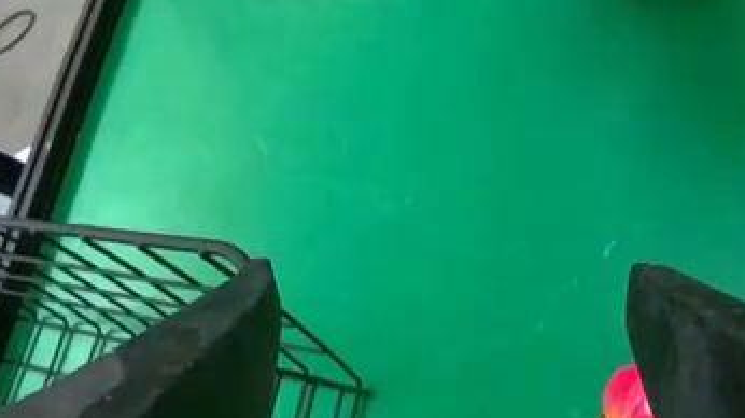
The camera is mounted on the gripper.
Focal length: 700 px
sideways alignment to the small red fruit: right by 70 mm
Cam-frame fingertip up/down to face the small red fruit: down
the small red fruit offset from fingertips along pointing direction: 98 mm
